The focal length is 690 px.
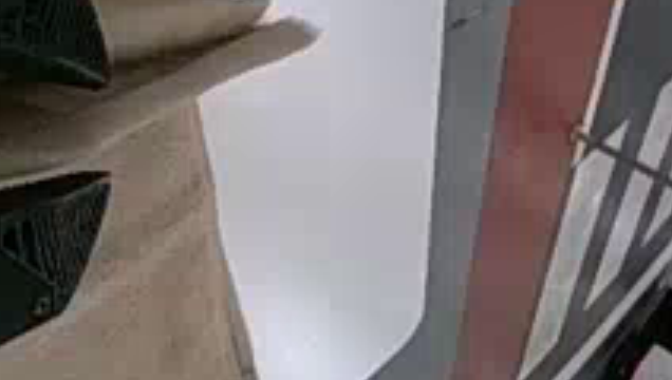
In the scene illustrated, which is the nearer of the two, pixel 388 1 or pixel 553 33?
pixel 388 1

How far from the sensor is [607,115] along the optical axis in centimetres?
362.5

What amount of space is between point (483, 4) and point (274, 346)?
6.081ft

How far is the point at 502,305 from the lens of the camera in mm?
4016

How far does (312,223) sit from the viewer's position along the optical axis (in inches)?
20.23

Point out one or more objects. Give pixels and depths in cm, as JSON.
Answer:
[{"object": "towel", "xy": [160, 289], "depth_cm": 41.4}]

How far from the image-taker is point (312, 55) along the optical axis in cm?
41.7

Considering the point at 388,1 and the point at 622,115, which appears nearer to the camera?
the point at 388,1

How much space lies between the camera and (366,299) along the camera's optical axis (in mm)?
643

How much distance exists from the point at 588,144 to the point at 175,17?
319.9 centimetres

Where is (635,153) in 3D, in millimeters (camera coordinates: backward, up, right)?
(-4396, 238, 1932)

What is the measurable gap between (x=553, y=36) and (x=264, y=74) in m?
2.544

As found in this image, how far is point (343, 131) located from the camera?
1.579 feet

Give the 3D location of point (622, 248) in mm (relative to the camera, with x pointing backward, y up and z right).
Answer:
(-5480, -461, 2279)

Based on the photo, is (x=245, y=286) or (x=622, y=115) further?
(x=622, y=115)

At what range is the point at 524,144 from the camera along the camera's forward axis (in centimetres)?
304.5

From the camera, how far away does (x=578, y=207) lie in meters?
4.056

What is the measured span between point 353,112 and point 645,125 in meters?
4.215
